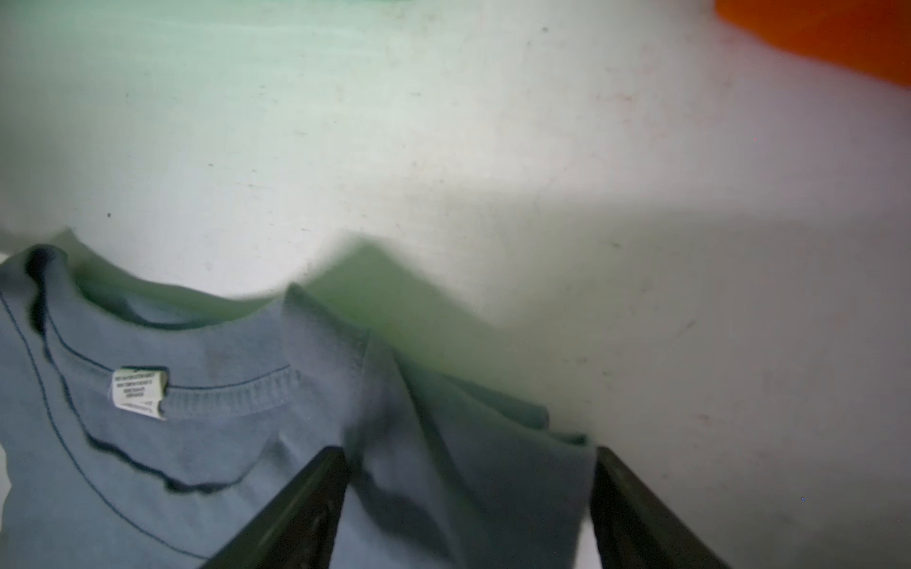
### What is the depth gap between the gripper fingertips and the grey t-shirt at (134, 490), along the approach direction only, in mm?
20 millimetres

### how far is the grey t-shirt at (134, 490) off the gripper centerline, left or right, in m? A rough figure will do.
Left 0.14 metres

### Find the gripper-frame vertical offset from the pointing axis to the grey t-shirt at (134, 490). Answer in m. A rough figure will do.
Down 0.05 metres

